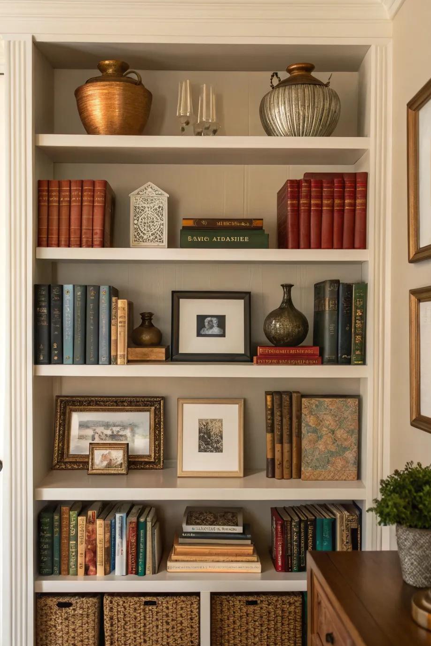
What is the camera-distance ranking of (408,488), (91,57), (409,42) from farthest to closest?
(91,57) → (409,42) → (408,488)

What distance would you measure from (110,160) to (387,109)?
3.55ft

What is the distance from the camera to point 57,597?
2.09 metres

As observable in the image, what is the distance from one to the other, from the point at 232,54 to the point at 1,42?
3.02 ft

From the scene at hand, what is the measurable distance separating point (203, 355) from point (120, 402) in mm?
401

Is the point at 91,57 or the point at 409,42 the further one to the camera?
the point at 91,57

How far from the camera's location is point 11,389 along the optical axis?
6.78 feet

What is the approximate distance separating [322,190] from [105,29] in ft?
3.21

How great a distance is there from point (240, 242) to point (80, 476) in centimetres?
110

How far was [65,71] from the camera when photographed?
2.37m

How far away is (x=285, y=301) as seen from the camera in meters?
2.21

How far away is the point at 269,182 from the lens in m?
2.36

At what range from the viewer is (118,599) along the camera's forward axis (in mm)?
2069

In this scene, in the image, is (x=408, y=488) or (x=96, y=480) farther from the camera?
(x=96, y=480)

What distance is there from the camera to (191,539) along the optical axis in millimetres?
2138

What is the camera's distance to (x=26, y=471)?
206cm

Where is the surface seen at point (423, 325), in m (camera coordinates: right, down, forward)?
(0.61, 0.01, 1.67)

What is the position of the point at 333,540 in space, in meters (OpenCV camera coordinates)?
(0.45, 0.83, 2.15)

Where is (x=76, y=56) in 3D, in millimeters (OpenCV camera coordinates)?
(-539, -1035, 2215)

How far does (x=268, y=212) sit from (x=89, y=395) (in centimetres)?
106

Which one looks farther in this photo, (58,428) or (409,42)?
(58,428)

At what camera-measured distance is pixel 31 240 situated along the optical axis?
206cm

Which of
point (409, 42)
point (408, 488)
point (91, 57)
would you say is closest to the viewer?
point (408, 488)
